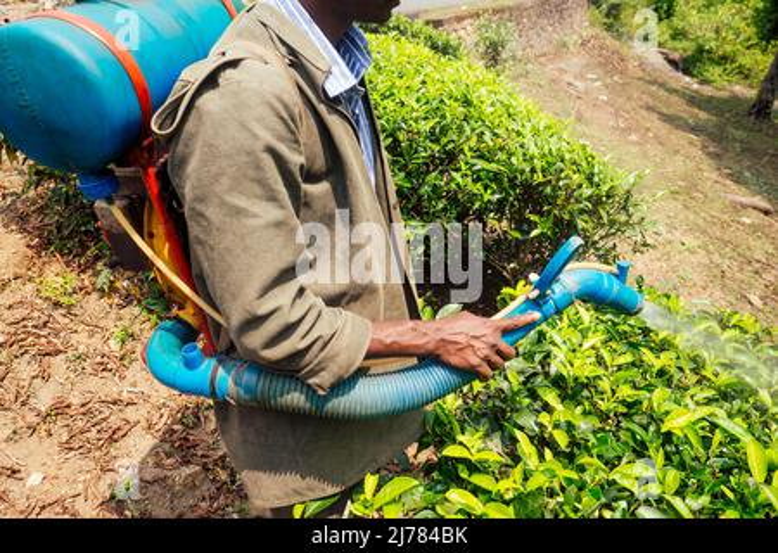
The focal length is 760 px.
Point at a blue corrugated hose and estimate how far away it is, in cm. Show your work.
Location: (357, 387)
Opposite edges: (159, 381), (640, 308)
Span in pixels = √((640 - 159)² + (381 - 308)²) = 487 px
Real span ≈ 73.5 cm
Depth = focal length × real span / span in pixels = 760 × 73.5 / 487 = 114.7 cm
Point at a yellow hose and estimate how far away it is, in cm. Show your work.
Location: (165, 266)
Opposite edges: (109, 204), (225, 327)
Span in pixels = √((225 - 109)² + (327 - 204)²) = 169 px
Real span ≈ 25.5 cm
Depth = focal length × real span / span in pixels = 760 × 25.5 / 169 = 114.7 cm
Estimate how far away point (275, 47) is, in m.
1.044
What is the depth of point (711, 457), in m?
1.185
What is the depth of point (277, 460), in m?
1.247
